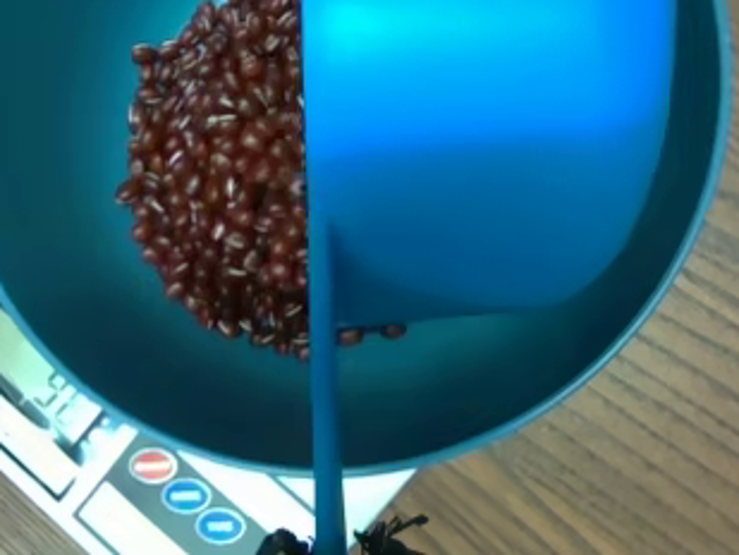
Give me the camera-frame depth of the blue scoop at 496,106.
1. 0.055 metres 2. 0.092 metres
2. 0.092 metres
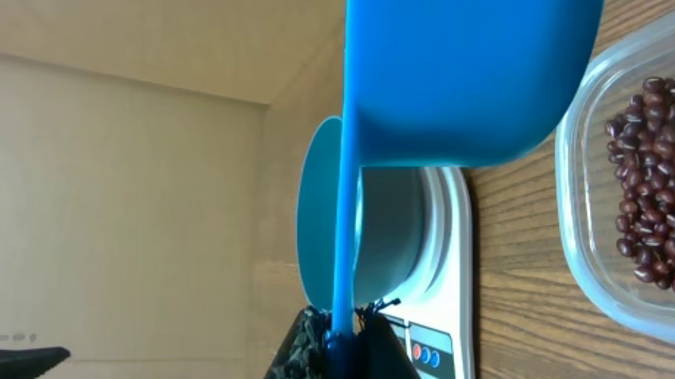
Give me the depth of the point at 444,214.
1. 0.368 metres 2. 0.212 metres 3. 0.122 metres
1. 0.368 metres
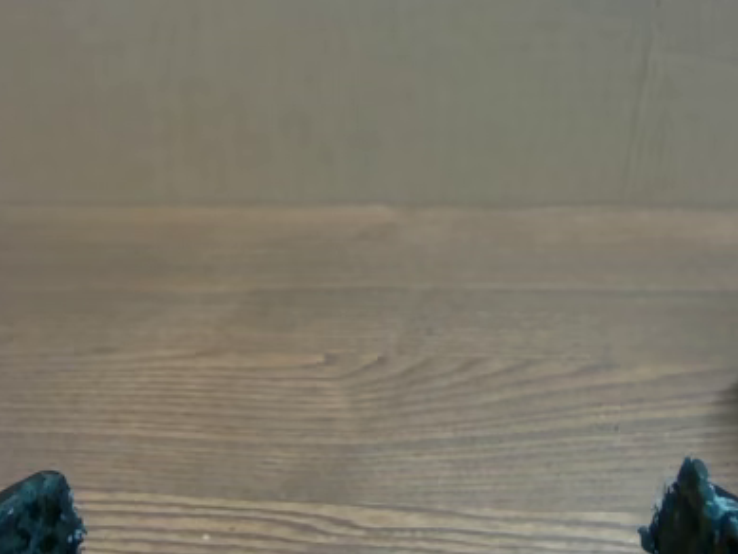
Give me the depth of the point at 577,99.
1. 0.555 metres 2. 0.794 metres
1. 0.555 metres
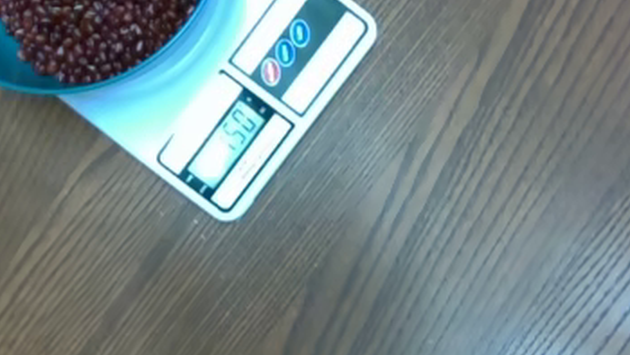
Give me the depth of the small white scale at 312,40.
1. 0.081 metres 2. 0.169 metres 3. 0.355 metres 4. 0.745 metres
3. 0.355 metres
